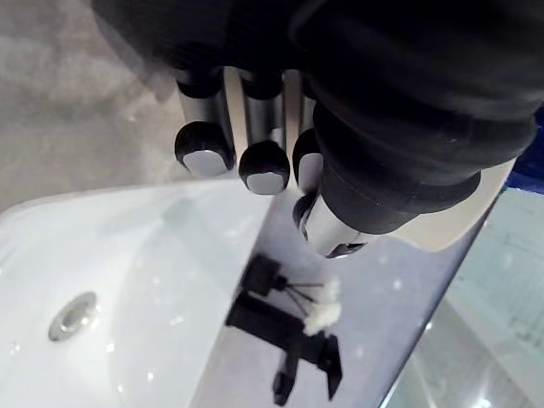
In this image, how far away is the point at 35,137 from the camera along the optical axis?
0.487 ft

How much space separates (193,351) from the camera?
0.38 meters

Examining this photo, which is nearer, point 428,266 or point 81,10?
point 81,10

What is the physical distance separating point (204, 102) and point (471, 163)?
0.09 metres

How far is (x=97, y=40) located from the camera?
151 mm

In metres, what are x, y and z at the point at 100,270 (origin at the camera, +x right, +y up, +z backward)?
(-0.174, -0.069, -0.302)

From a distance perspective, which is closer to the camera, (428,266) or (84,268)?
(84,268)

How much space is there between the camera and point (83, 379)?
0.33 metres

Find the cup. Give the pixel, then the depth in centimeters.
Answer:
[477, 205], 14.1 centimeters

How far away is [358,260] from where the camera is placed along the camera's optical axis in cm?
44.0

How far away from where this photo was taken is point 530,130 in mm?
59

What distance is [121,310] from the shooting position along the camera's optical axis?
14.11 inches

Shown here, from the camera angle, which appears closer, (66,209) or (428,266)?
(66,209)

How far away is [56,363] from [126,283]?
0.10 metres

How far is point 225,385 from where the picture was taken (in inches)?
20.03

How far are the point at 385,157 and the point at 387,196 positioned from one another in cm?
1.1

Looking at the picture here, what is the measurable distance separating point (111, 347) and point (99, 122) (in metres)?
0.31

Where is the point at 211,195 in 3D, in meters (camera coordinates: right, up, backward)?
(-0.069, 0.009, -0.336)
